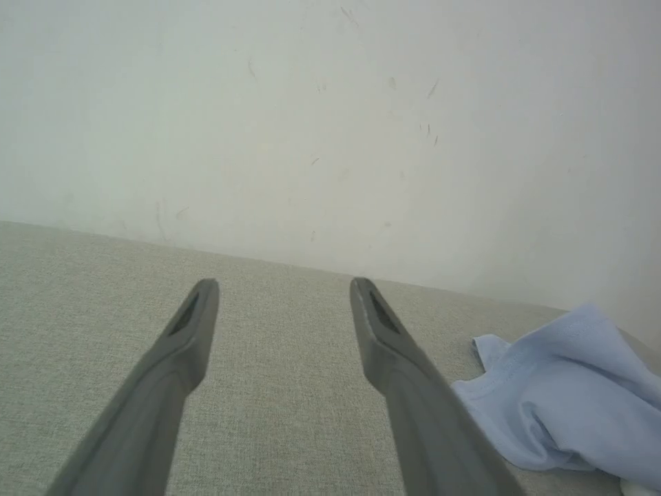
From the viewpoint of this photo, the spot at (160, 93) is 45 cm away.
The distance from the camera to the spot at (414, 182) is 58 cm.
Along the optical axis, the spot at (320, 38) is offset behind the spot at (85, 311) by 18 cm.
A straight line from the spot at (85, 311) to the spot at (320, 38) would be 43 cm long.
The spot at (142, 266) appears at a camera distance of 35 cm.
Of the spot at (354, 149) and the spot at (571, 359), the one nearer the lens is the spot at (571, 359).
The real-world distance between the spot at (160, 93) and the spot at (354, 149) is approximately 30 cm.
